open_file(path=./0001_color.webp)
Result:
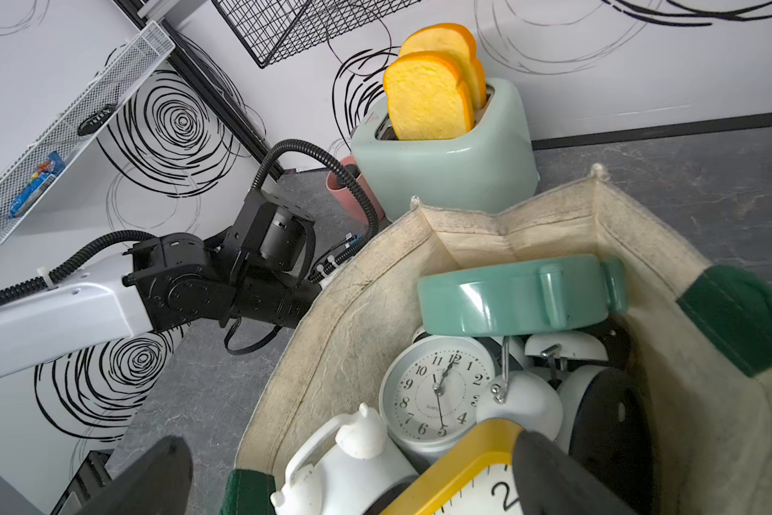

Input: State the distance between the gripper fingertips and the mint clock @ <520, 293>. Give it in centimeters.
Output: 14.7 cm
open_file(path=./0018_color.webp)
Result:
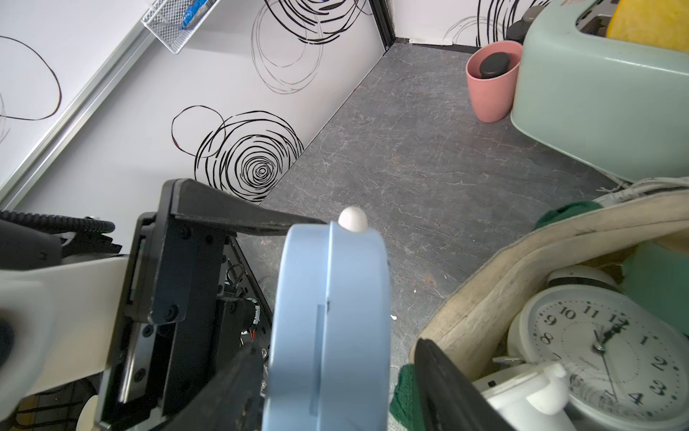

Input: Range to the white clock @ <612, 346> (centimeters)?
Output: 19.2 cm
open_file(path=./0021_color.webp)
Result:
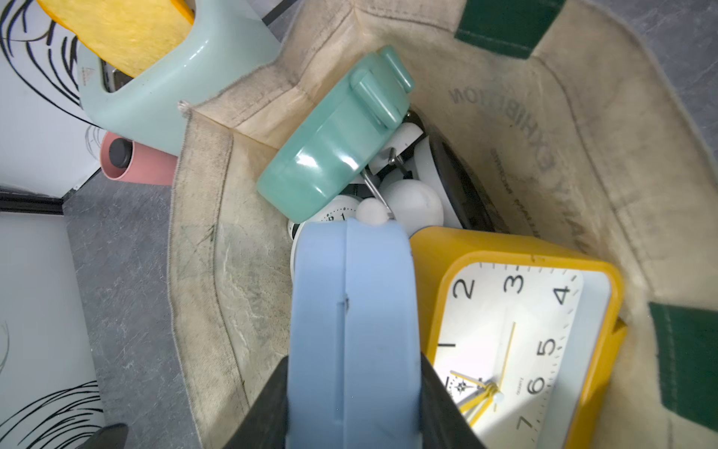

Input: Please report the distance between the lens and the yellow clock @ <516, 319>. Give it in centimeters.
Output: 12.4 cm
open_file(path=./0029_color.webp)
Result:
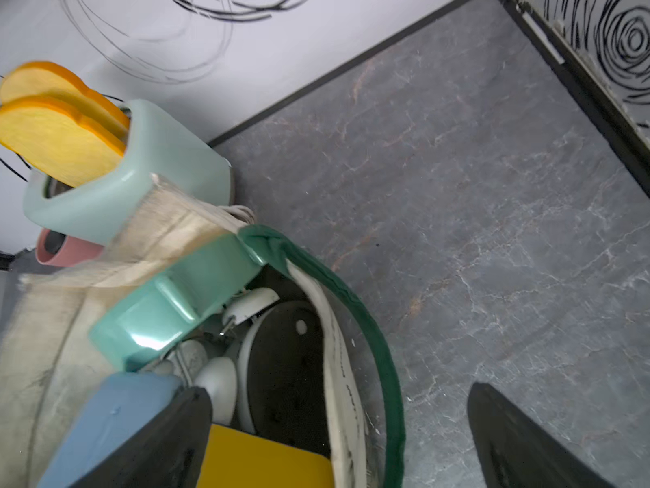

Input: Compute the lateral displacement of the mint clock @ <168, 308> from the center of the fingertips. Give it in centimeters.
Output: left: 10.4 cm
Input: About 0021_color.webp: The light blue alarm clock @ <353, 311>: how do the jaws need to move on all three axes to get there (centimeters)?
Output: right: 0.0 cm / up: 3.3 cm / back: 0.6 cm
